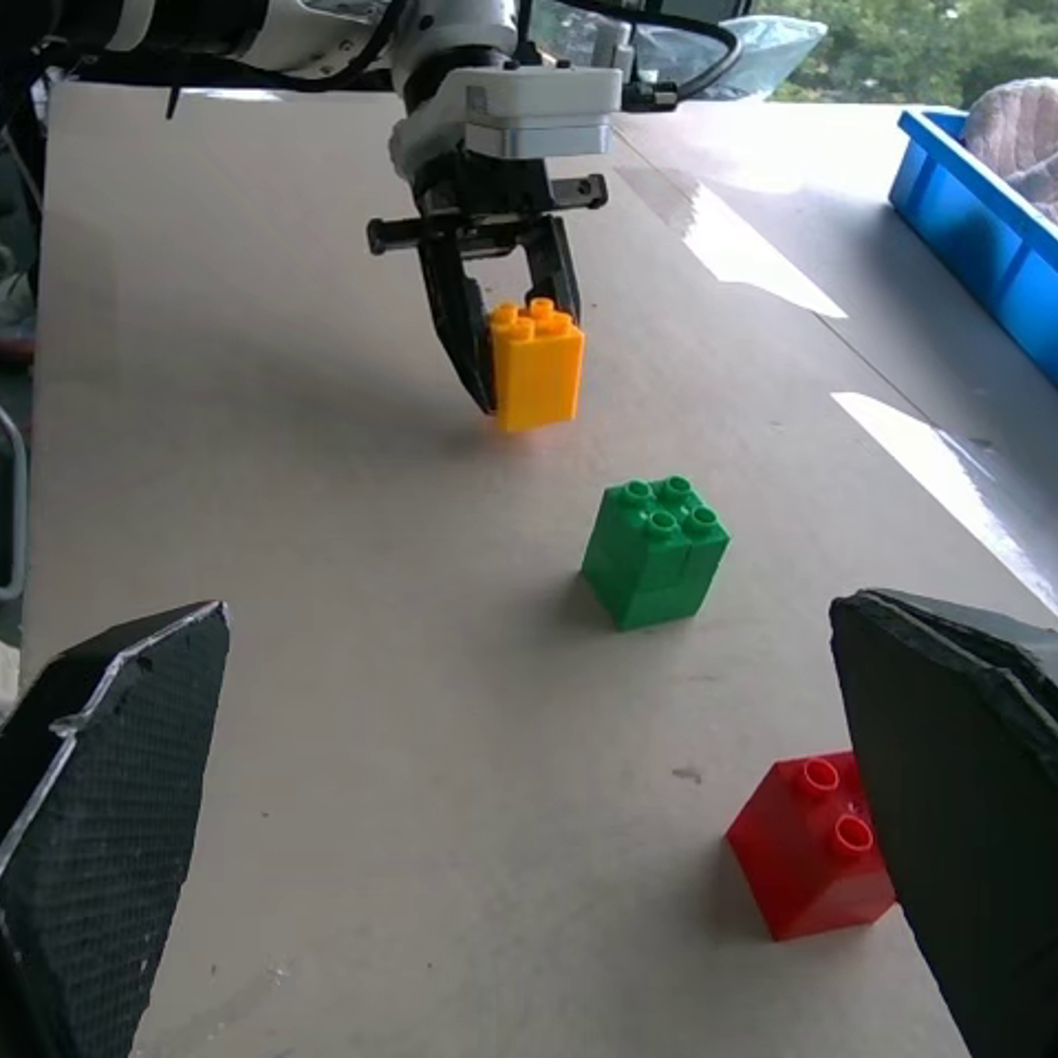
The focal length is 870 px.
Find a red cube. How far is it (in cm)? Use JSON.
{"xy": [814, 843], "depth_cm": 19.8}
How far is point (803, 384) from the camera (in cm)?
40.3
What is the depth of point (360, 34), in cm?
33.1
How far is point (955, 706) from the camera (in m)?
0.074
